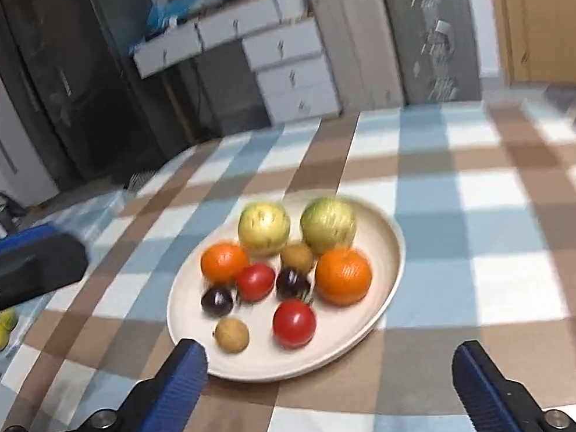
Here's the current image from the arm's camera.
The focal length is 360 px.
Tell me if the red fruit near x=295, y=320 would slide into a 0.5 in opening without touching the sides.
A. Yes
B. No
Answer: B. No
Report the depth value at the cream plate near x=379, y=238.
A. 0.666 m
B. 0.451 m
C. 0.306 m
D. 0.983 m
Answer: C. 0.306 m
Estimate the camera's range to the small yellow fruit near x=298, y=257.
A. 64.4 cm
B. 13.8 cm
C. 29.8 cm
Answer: C. 29.8 cm
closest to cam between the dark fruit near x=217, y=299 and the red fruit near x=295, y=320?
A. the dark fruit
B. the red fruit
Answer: B. the red fruit
